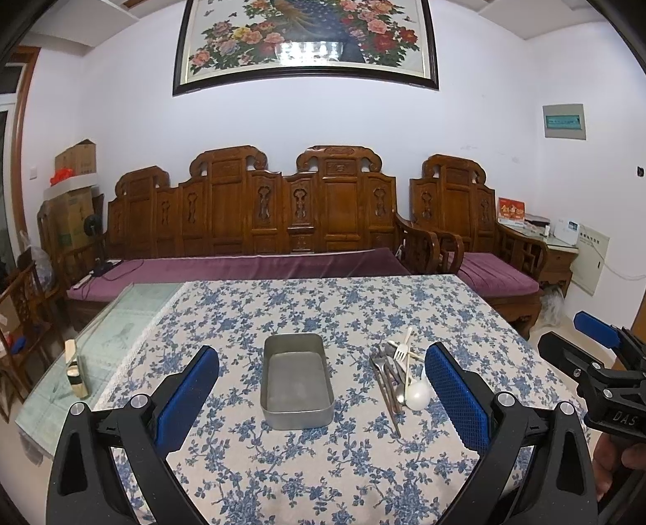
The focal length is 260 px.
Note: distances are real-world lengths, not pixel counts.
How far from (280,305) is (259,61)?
153.8 centimetres

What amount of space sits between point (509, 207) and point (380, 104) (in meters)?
1.21

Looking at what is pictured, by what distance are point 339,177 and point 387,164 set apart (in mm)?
324

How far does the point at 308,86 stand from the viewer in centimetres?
133.0

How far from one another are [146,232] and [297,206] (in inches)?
42.82

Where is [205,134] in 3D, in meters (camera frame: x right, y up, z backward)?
(-0.760, 0.845, -1.392)

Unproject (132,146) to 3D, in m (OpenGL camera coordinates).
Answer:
(-1.403, 0.882, -1.353)

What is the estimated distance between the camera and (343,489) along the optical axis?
0.833 feet

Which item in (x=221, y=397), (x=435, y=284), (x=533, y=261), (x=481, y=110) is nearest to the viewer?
(x=221, y=397)

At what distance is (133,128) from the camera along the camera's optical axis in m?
1.31

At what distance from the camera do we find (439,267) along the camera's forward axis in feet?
3.65

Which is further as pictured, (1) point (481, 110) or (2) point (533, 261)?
(1) point (481, 110)

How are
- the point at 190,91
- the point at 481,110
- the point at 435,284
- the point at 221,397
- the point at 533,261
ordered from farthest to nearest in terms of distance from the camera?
the point at 481,110
the point at 190,91
the point at 533,261
the point at 435,284
the point at 221,397

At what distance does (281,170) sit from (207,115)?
657 mm

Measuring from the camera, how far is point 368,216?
5.022ft

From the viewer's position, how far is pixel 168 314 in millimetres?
672

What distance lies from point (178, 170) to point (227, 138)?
410 mm

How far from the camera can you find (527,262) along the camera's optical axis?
1.21m

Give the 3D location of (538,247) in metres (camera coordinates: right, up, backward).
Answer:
(1.290, 0.110, -1.123)

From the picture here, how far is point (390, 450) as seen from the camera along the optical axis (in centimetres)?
31.4

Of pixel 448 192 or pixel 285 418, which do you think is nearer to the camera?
pixel 285 418

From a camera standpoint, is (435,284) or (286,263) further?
(286,263)

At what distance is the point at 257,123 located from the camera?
1.40 metres
